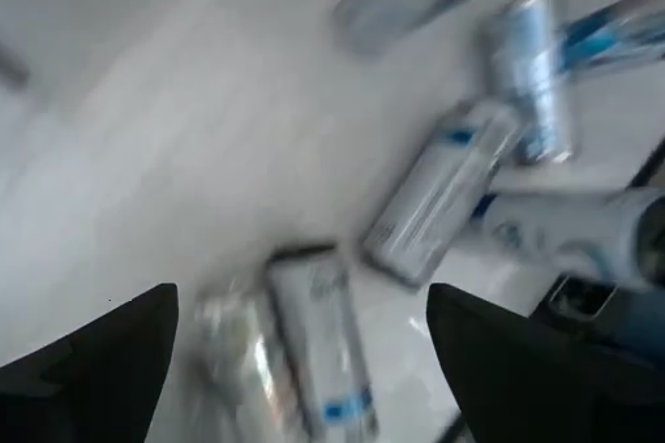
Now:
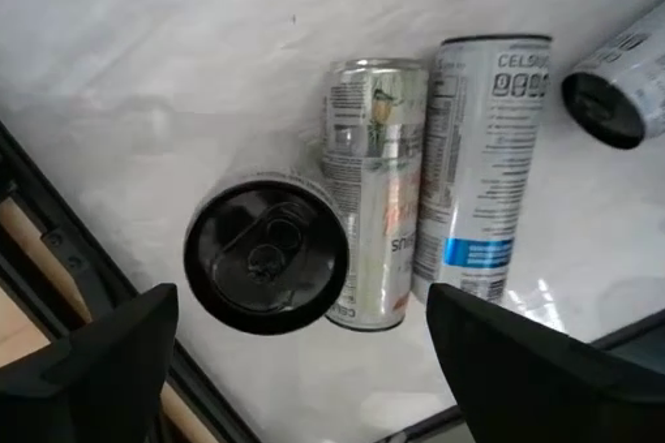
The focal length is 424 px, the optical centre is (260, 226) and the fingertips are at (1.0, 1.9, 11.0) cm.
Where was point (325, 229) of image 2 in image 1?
out of view
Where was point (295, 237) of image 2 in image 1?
out of view
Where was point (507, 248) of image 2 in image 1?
[366, 392]
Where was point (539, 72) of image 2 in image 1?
[337, 277]
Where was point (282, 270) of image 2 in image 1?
out of view
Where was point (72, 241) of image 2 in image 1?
out of view
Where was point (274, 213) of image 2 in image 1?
out of view
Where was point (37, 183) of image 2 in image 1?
out of view
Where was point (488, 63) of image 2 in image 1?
[302, 284]
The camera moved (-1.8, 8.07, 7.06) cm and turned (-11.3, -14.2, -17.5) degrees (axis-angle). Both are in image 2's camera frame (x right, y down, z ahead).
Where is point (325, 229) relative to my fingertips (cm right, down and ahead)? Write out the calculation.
Same point in image 1: out of view, so can't triangulate
Depth by eye ≈ 13.2 cm
Right of the camera = (x - centre x) * depth / focal length = (325 - 260) * 13.2 / 424 = 2.0 cm
Down from the camera = (y - centre y) * depth / focal length = (229 - 226) * 13.2 / 424 = 0.1 cm
From the fingertips = (right, down, depth) - fingertips = (2.0, 0.1, 13.2) - (1.0, 1.9, 11.0) = (1.0, -1.8, 2.2) cm
Would the fingertips close on that exact spot? no
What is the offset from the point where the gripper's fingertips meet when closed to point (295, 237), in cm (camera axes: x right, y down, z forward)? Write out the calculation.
Same point in image 1: out of view, so can't triangulate
Depth by eye ≈ 13.4 cm
Right of the camera = (x - centre x) * depth / focal length = (295 - 260) * 13.4 / 424 = 1.1 cm
Down from the camera = (y - centre y) * depth / focal length = (237 - 226) * 13.4 / 424 = 0.3 cm
From the fingertips = (right, down, depth) - fingertips = (1.1, 0.3, 13.4) - (1.0, 1.9, 11.0) = (0.1, -1.6, 2.4) cm
Would the fingertips close on that exact spot? no
